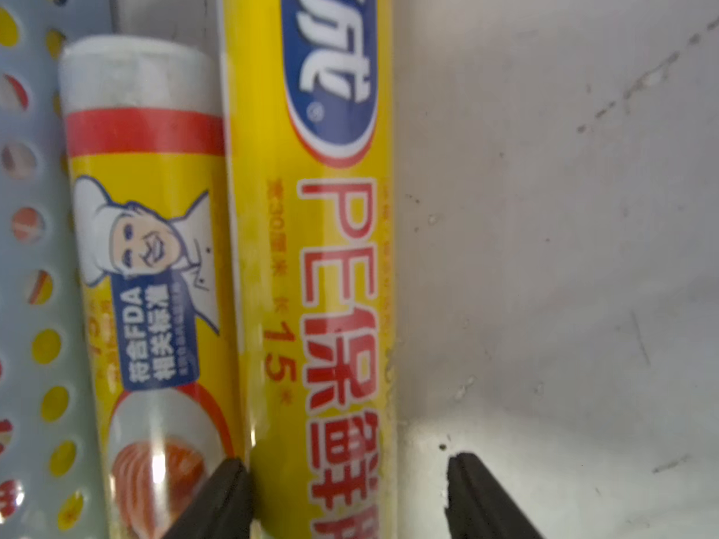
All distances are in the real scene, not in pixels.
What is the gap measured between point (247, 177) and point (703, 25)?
110mm

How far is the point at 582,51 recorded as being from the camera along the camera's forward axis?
0.098 metres

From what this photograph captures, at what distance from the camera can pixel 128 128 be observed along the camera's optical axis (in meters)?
0.088

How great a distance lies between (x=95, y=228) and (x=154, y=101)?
32mm

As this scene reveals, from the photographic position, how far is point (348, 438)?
0.272 ft

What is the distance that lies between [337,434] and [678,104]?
10.8 cm

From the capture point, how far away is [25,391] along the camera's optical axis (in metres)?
0.096

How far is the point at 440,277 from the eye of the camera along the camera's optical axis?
114 millimetres

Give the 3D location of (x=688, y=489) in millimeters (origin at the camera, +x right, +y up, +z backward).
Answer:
(88, -55, -109)

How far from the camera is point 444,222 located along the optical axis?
0.365 ft

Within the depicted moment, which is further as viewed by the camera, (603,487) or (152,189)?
(603,487)

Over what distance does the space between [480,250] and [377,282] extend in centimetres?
4.1

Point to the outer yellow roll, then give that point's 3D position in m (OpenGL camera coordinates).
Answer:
(321, 218), at (-0.007, 0.009, -0.076)

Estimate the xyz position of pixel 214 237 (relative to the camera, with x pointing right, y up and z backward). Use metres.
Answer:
(-0.037, 0.008, -0.098)

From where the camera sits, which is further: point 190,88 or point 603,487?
point 603,487

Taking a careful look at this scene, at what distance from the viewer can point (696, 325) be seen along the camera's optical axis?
10.2 cm

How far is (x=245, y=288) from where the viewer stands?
82 mm
